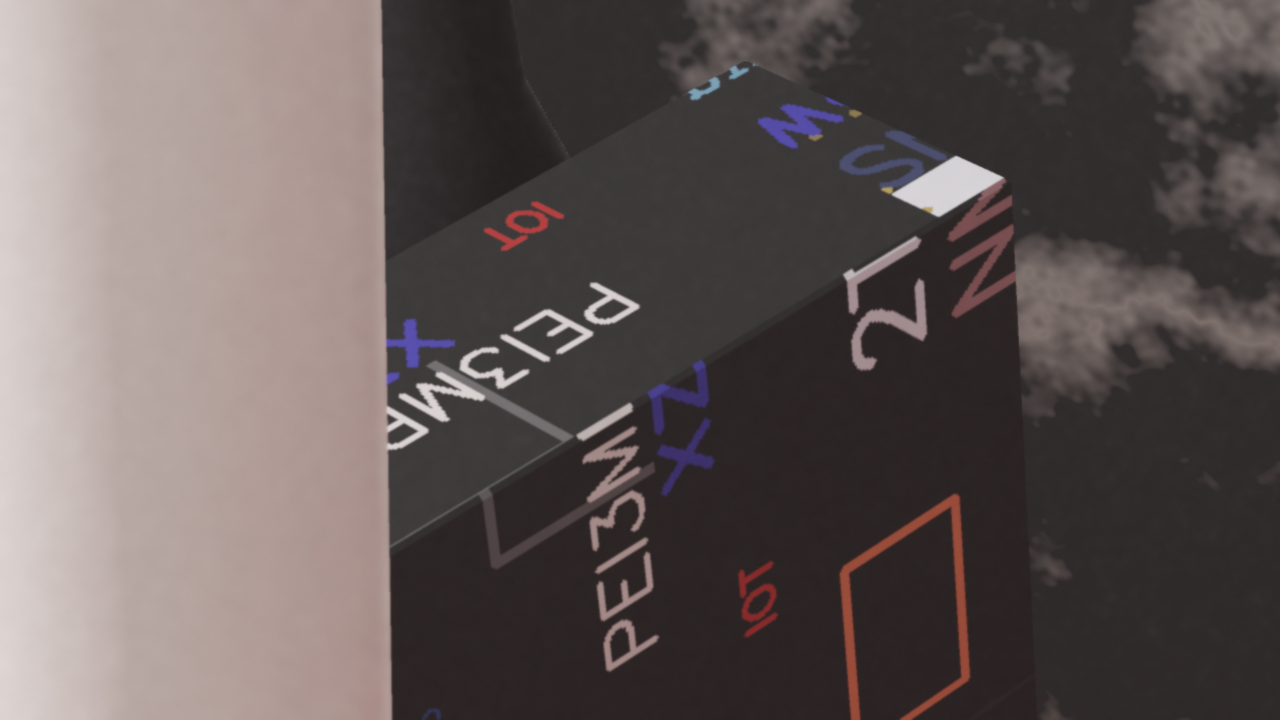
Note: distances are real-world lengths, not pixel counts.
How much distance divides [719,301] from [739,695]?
6.4 centimetres

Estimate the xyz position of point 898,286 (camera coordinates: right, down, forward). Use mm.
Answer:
(39, -11, 700)

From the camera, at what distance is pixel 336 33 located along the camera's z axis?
18.41 inches

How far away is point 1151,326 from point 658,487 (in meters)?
0.602

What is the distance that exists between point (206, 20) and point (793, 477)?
25.7 centimetres

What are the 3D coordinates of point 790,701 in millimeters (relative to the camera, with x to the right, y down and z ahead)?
(23, 53, 719)

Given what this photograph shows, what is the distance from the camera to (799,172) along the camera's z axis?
2.348 ft

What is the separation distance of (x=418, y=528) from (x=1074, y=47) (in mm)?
605

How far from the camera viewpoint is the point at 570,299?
2.268ft

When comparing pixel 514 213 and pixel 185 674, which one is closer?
pixel 185 674

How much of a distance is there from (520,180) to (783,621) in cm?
14.0

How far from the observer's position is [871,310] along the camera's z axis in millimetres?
697

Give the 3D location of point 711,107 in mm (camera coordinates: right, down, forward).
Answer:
(11, -40, 734)

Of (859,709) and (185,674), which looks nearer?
(185,674)

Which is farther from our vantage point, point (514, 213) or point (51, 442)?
point (514, 213)

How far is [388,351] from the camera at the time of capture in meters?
0.684

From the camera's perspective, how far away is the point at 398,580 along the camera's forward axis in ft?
2.116

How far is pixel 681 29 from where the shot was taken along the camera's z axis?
127.2cm

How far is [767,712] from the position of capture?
2.348 ft

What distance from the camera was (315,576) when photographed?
0.491m
